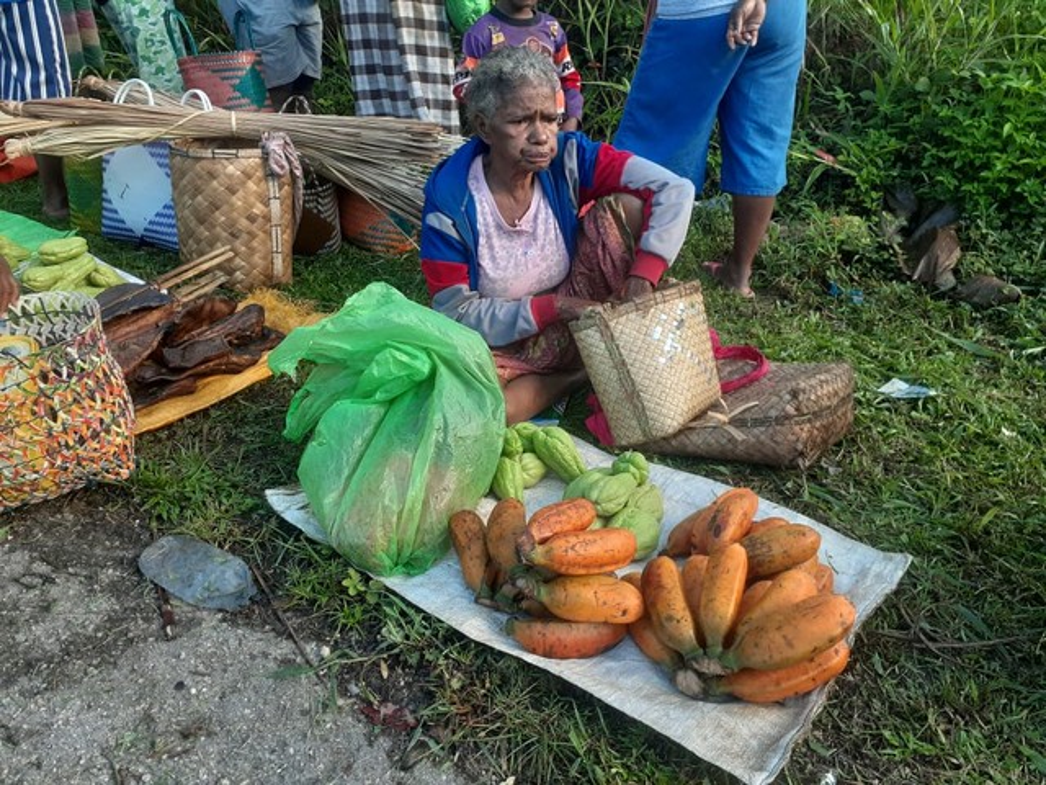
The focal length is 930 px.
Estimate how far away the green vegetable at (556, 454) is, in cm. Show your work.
Endpoints: (538, 428), (580, 475)
True span ~ 19.4 cm
Span in pixels = sqrt((580 - 538)**2 + (475 - 428)**2) = 63 px
Depth = focal length * true span / span in pixels = 930 * 19.4 / 63 = 286.4 cm
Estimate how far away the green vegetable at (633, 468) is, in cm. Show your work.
Endpoints: (610, 467), (649, 467)
True span ~ 11.6 cm
Span in pixels = 649 - 610 = 39 px
Depth = focal length * true span / span in pixels = 930 * 11.6 / 39 = 276.6 cm
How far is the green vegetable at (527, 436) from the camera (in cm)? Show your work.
Endpoints: (525, 421), (525, 452)
True span ~ 9.7 cm
Span in pixels = 452 - 421 = 31 px
Depth = focal length * true span / span in pixels = 930 * 9.7 / 31 = 291.0 cm
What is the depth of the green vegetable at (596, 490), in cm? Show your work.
Endpoints: (564, 491), (635, 491)
True span ~ 19.7 cm
Span in pixels = 635 - 564 = 71 px
Depth = focal length * true span / span in pixels = 930 * 19.7 / 71 = 258.0 cm
